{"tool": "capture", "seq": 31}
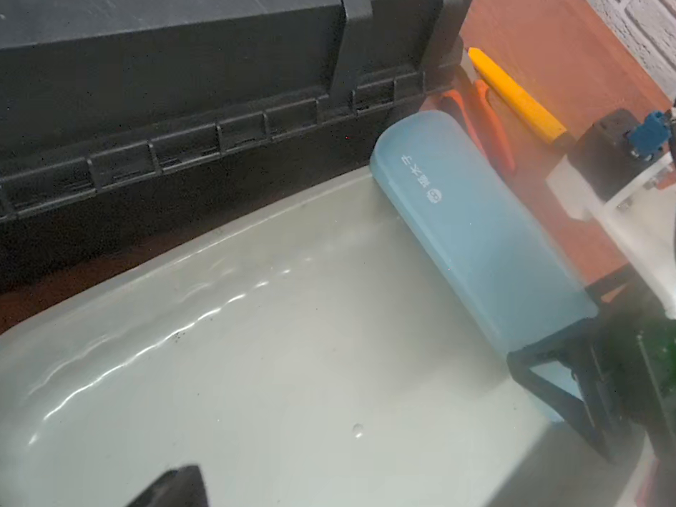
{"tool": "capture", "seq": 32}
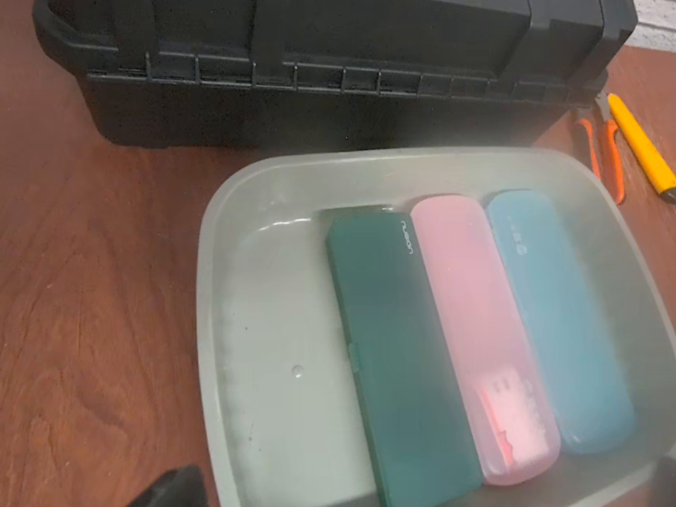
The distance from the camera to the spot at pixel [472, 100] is 0.37 metres.
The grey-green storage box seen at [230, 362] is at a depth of 0.35 metres.
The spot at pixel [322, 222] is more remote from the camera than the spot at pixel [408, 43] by 0.08 metres.
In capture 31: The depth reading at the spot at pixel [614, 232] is 0.22 metres.
